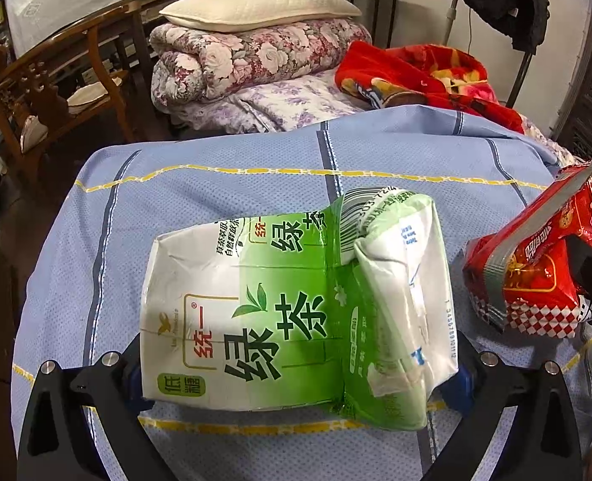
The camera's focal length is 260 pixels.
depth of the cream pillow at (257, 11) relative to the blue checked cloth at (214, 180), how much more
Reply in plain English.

366 mm behind.

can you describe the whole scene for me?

it's an indoor room with a blue striped cloth spread out in front, where two black gripper fingers are around a green and white package. a red packet sits off to the right. behind it there are floral bedding, a cream pillow and a red patterned blanket, with dark wooden furniture on the left.

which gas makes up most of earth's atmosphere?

nitrogen

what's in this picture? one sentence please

a gripper is holding a crumpled green and white package with chinese writing on it over a surface covered with a blue cloth.

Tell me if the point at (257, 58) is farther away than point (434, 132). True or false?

True

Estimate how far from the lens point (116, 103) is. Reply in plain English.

Depth: 543 mm.

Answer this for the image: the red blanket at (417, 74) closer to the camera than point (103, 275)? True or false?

False

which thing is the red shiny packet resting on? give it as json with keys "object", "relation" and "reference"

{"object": "red shiny packet", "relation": "on", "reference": "blue cloth"}

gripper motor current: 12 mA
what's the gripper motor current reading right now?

12 mA

